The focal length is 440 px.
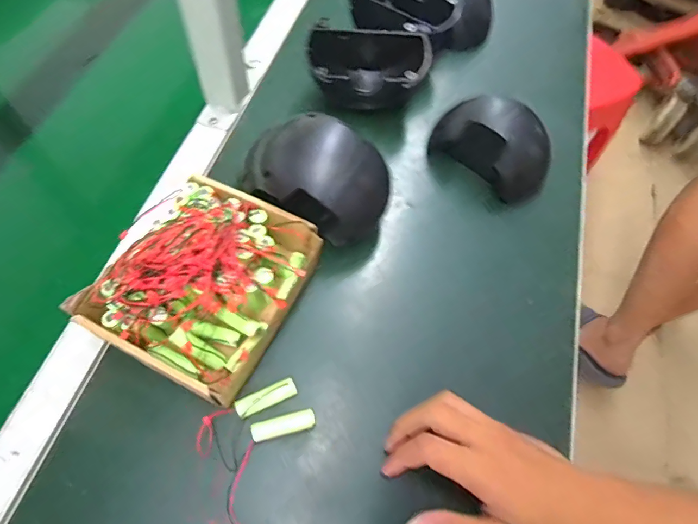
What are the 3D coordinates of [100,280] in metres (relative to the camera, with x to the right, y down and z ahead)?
(-0.201, 0.015, 0.339)

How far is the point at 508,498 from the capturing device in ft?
0.983

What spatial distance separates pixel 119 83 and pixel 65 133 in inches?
6.54

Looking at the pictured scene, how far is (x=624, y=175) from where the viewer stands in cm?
152.6

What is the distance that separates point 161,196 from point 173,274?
0.158 m

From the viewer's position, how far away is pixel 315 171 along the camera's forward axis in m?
0.379

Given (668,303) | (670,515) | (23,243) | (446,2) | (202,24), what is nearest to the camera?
(670,515)

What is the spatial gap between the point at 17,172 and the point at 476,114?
2.282ft

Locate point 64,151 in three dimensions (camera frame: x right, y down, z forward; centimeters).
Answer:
(-50.6, -19.6, 74.6)

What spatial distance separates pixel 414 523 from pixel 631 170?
5.262 ft

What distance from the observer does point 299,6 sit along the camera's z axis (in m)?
0.627

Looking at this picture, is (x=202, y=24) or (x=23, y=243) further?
(x=23, y=243)

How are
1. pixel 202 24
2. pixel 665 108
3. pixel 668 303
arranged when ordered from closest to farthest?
1. pixel 202 24
2. pixel 668 303
3. pixel 665 108

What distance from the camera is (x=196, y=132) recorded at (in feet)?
1.637

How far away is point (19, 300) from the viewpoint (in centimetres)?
61.6

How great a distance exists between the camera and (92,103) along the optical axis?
2.628 ft

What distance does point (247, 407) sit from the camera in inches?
13.55

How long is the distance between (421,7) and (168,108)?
61.3 cm

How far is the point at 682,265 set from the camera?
97.3 centimetres

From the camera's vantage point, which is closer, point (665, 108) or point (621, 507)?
point (621, 507)

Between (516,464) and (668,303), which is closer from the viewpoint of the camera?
(516,464)

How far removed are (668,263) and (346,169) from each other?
0.913 meters

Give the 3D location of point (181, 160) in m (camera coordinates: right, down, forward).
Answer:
(-0.191, -0.115, 0.482)
